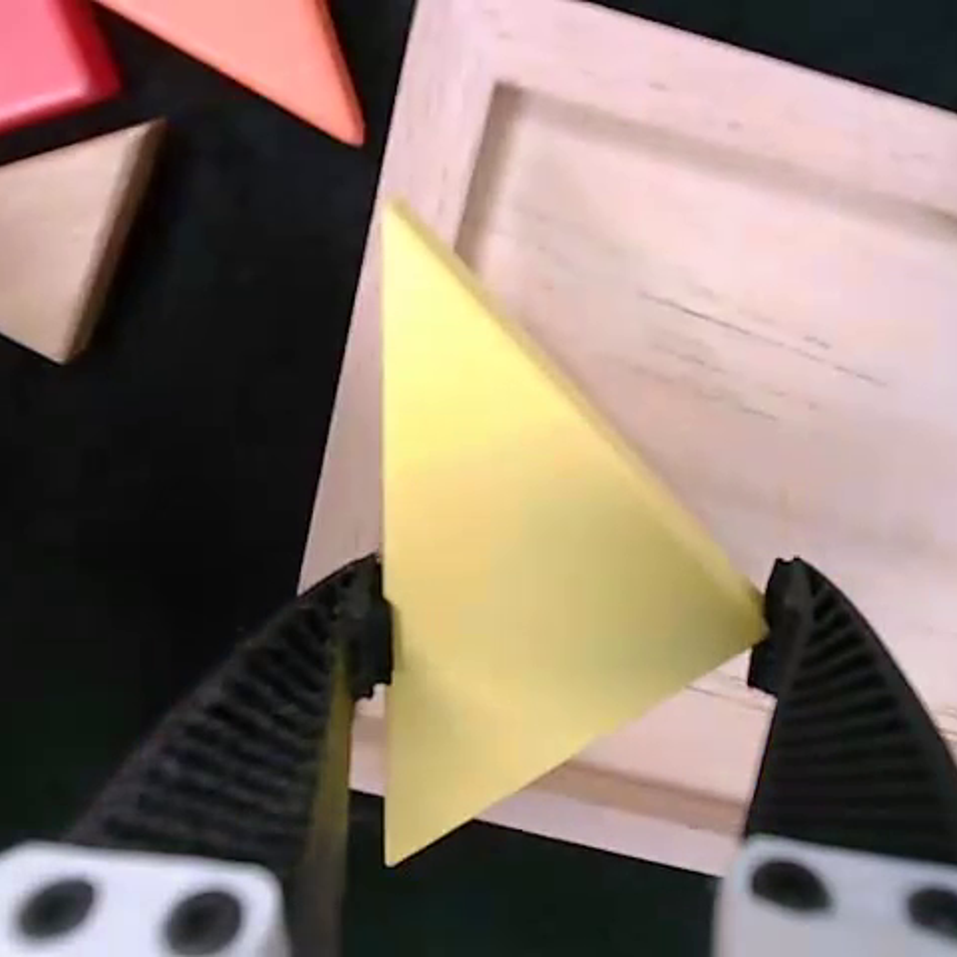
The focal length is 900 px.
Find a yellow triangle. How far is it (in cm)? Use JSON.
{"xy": [525, 579], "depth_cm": 11.3}
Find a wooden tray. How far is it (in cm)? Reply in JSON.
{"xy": [840, 339], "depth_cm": 12.1}
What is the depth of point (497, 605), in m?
0.115
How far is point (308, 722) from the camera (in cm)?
9.5
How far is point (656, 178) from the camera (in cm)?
11.2
